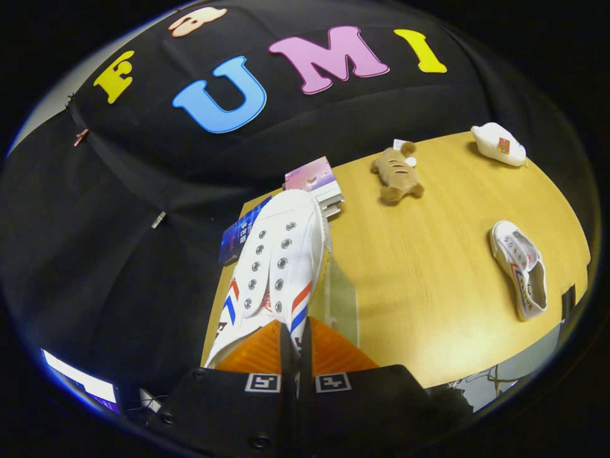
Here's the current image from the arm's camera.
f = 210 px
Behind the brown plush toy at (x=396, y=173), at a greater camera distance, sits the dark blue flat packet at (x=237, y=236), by 16.3 centimeters.
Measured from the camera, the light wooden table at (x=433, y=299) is 31.6 centimeters away.
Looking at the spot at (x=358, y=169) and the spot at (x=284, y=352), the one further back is the spot at (x=358, y=169).
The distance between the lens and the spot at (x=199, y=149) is 70.6 centimeters.
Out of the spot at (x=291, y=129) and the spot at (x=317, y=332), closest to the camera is the spot at (x=317, y=332).
